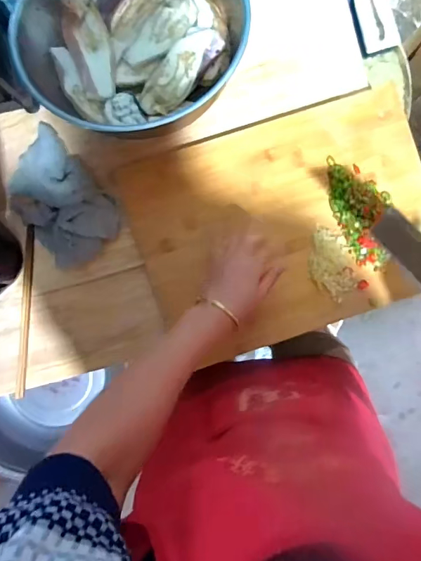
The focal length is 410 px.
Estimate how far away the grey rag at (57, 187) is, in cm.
61.3
